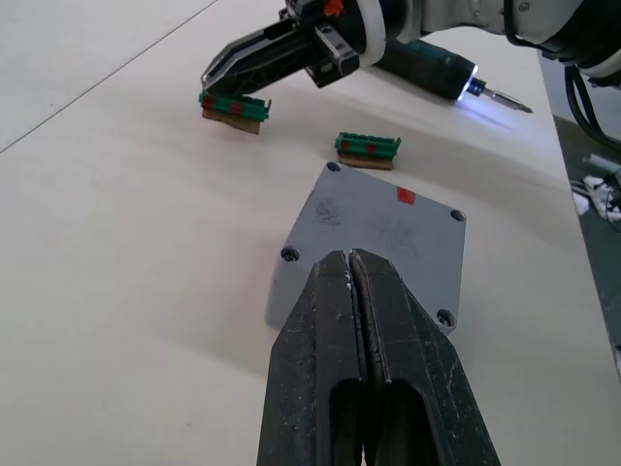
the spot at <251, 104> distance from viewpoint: 9.9 in.
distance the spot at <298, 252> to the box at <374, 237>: 1.4 in.
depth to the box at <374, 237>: 6.5 in.
